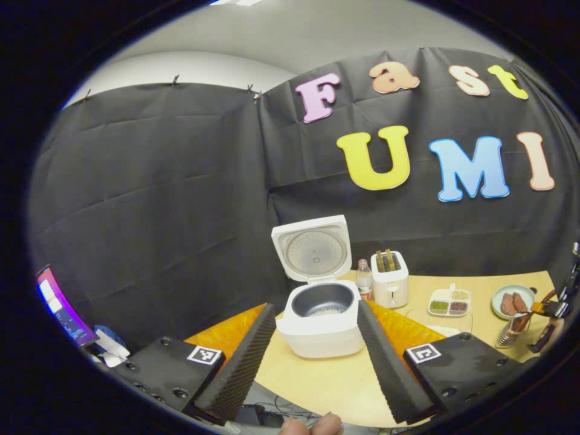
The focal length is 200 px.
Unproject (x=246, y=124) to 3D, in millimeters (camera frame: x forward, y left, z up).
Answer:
(1231, 338, 764)

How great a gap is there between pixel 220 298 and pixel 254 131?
4.170 ft

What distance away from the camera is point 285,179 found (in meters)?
1.234

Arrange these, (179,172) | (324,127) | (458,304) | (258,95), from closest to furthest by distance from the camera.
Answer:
(458,304) < (179,172) < (324,127) < (258,95)

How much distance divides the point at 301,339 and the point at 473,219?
0.901m

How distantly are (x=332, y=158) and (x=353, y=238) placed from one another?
516 mm

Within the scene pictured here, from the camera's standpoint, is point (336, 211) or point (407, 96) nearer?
point (407, 96)

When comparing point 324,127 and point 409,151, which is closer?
point 409,151

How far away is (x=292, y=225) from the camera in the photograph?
66.0 cm

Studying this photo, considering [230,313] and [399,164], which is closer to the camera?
[399,164]

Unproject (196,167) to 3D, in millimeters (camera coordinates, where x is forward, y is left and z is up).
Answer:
(951, 523, 309)

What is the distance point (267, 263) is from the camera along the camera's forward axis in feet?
3.973

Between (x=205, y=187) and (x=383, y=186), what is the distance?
926 millimetres

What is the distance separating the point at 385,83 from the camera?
679 mm

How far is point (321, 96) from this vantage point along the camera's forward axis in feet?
3.125

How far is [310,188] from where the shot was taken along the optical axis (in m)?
1.122

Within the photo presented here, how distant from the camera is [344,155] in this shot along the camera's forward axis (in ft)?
3.069

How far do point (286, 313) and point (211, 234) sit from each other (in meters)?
0.643

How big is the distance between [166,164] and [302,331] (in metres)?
1.015

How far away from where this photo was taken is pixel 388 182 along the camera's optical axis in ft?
2.674

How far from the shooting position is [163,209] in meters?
0.801

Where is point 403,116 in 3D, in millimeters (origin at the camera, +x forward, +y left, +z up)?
(690, -522, 559)

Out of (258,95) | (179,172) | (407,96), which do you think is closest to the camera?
(407,96)
